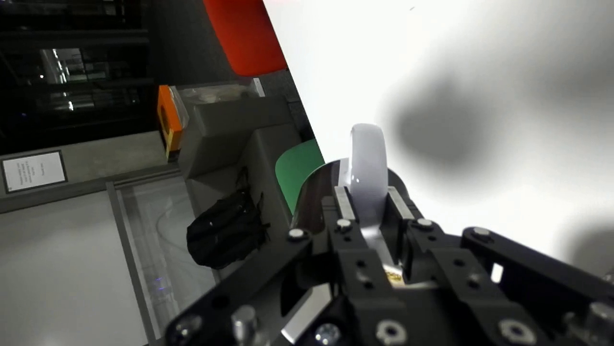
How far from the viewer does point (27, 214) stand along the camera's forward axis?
2.151m

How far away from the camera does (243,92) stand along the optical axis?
91.13 inches

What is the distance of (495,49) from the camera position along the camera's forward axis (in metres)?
0.298

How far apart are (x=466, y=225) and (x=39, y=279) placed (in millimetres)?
2581

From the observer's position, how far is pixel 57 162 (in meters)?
2.116

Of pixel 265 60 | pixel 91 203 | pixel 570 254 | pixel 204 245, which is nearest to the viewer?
pixel 570 254

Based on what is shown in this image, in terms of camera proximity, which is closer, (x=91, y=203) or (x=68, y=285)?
(x=68, y=285)

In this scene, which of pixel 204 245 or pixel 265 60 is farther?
pixel 204 245

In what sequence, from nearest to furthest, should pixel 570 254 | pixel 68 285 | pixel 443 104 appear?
pixel 570 254
pixel 443 104
pixel 68 285

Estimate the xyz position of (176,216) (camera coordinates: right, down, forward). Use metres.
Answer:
(-0.958, 0.333, 2.499)

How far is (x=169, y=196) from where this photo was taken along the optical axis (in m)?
2.511

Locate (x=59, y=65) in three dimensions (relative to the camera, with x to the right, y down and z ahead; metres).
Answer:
(-3.398, -1.503, 4.597)

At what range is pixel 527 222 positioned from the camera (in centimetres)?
31.0

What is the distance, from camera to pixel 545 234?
0.300 meters

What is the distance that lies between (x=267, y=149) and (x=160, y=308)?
147.4cm

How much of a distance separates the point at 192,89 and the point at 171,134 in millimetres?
328

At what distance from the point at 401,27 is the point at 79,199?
8.435ft

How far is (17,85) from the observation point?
14.816 ft

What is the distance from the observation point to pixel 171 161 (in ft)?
7.984

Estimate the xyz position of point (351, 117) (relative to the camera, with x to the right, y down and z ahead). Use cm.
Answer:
(7.4, -8.2, 48.8)

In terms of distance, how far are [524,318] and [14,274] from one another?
8.979 feet

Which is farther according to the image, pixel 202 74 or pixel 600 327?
pixel 202 74

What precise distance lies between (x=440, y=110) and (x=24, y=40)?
5506 millimetres
